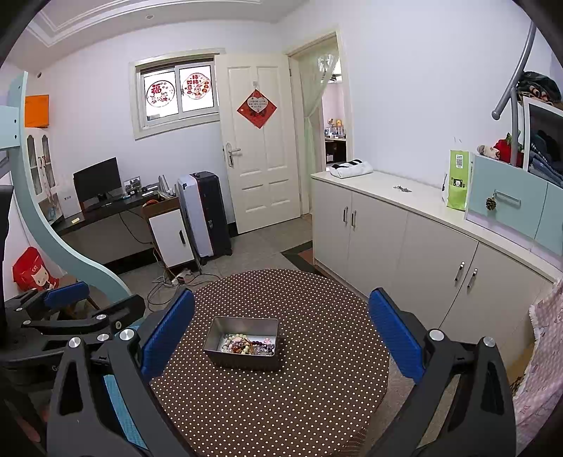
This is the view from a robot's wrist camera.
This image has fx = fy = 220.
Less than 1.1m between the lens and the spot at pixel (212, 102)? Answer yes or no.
No.
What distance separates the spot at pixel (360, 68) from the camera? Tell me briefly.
About 1.26m from the camera.
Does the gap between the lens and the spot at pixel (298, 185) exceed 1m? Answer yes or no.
Yes.
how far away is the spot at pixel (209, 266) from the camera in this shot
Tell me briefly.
1.92m, roughly.
